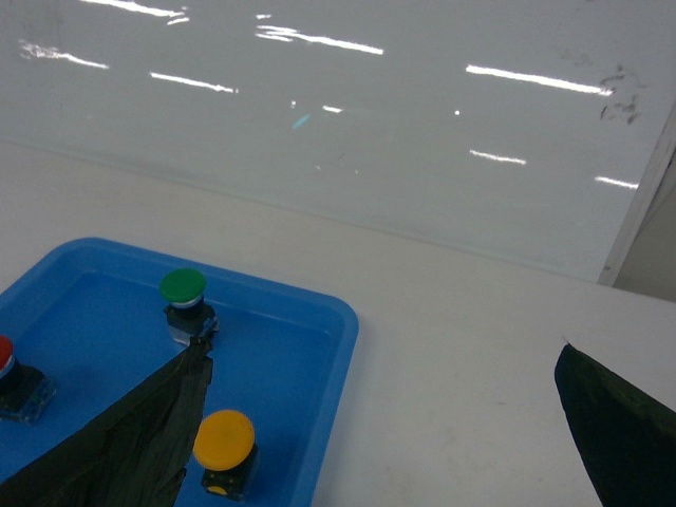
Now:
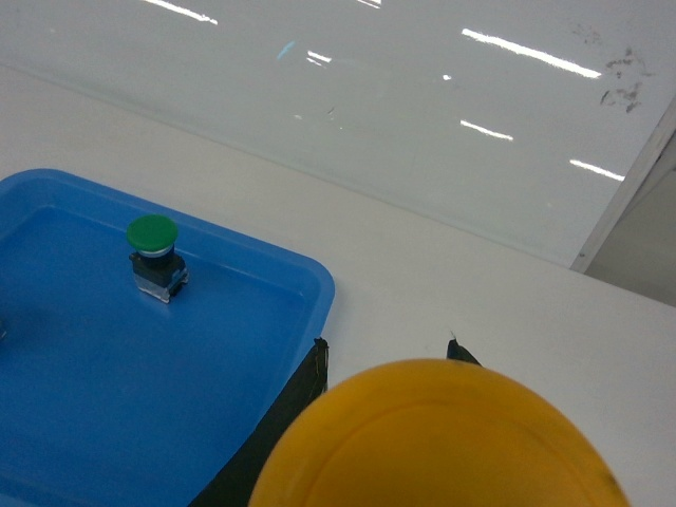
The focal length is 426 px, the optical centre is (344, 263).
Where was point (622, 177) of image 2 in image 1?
[636, 187]
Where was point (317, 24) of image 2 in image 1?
[320, 81]
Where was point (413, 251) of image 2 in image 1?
[434, 281]
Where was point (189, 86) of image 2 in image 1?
[210, 149]
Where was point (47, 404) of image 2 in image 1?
hidden
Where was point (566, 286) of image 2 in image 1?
[595, 301]
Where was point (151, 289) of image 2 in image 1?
[185, 339]
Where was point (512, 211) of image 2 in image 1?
[529, 232]
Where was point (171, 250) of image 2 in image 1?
[201, 300]
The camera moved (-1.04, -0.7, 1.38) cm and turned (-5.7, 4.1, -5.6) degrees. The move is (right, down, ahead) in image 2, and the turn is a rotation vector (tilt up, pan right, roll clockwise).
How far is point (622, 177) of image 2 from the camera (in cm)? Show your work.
In image 1: (636, 187)
Lens distortion: small
Without the rotation = (636, 187) rotated by (5.7, -4.1, 5.6) degrees = (606, 174)
Parallax in x = 606 - 622 = -16 px
Pixels from centre = 606 - 344 = 262 px
Depth = (focal length · move right - pixels from centre · move ahead) / parallax = (426 · (-1.04) - 262 · 1.38) / (-16) = (-443.04 - 361.56) / (-16) = -804.6 / (-16) = 50.3 cm
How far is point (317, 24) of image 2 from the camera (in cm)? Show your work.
In image 1: (320, 81)
Lens distortion: small
Without the rotation = (320, 81) rotated by (5.7, -4.1, 5.6) degrees = (308, 24)
Parallax in x = 308 - 317 = -9 px, too small to triangulate
Depth by eye ≈ 47.8 cm
